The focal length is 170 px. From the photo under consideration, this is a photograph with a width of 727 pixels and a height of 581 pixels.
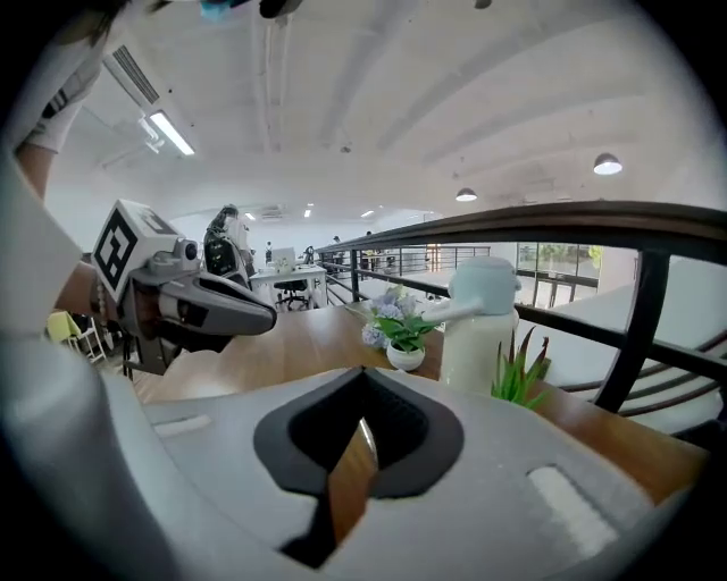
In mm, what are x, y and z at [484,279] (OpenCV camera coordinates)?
(115, -6, 143)

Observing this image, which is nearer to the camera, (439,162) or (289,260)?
(289,260)

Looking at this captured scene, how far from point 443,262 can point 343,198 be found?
10.859 ft

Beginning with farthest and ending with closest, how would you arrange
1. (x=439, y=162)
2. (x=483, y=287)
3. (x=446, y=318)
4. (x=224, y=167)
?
(x=439, y=162) → (x=224, y=167) → (x=446, y=318) → (x=483, y=287)

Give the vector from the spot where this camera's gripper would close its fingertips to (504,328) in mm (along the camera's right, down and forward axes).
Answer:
(141, -13, 27)

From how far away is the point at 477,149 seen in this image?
2.732 m

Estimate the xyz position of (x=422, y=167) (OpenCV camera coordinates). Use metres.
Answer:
(1.498, -3.041, 3.746)

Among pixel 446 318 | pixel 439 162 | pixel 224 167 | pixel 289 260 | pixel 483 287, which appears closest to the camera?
pixel 483 287

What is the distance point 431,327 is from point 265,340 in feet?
1.241

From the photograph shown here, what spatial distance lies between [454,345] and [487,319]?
0.048m

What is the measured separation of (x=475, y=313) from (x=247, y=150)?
4.632 m

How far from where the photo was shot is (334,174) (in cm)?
345.1

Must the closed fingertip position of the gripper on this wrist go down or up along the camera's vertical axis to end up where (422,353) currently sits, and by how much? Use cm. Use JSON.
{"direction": "down", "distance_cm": 5.4}

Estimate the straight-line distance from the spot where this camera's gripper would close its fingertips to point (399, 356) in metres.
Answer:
0.165

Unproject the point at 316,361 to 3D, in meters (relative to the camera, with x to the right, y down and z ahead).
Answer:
(-0.088, 0.142, 0.302)

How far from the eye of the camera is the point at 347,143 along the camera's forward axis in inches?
123.56

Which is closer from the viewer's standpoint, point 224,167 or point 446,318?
point 446,318

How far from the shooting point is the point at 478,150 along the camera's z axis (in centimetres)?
275.8

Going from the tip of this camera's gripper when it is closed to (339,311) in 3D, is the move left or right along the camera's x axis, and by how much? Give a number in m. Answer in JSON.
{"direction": "left", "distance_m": 0.075}

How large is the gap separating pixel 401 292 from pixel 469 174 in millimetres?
5099

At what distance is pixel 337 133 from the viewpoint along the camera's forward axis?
9.128 feet

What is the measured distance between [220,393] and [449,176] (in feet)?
18.013

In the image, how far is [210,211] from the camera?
119.35 inches

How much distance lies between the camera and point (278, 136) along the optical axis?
258.0 cm

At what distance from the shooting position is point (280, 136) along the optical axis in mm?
2593

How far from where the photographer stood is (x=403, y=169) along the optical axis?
370.3 cm
